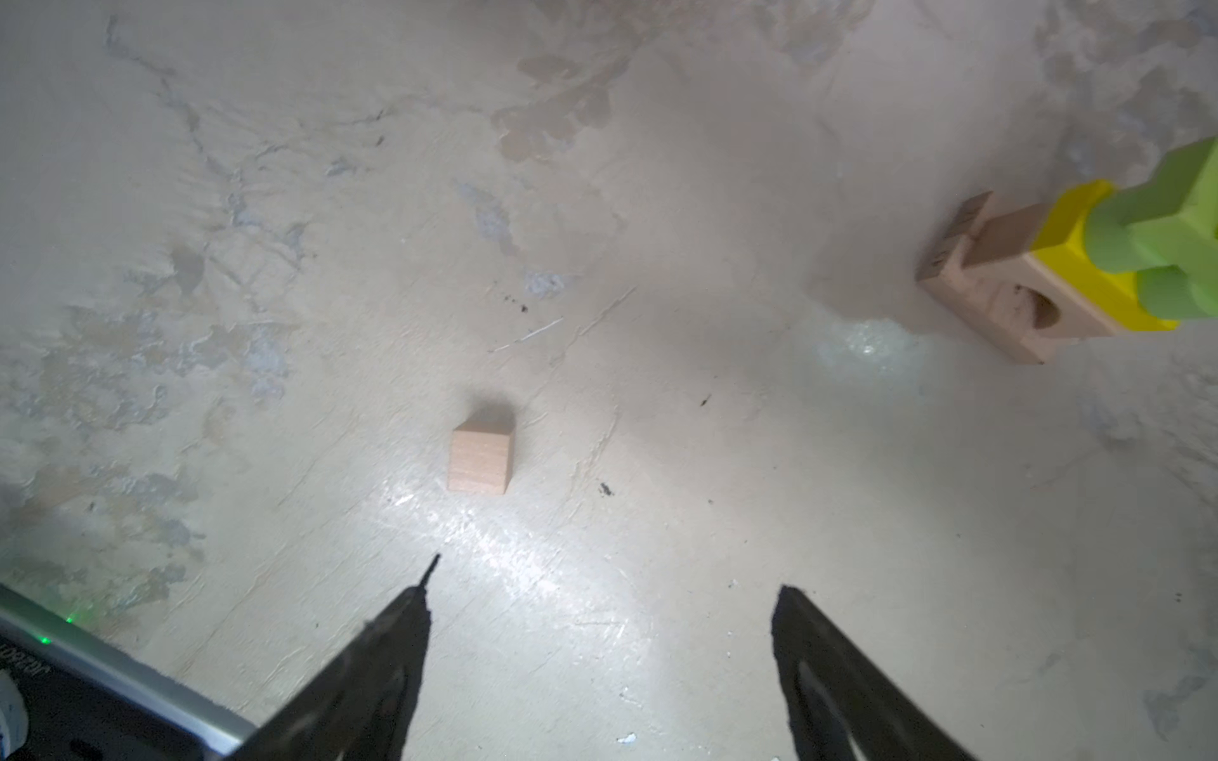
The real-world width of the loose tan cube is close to 2.6 centimetres.
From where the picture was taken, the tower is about 18.5 centimetres away.
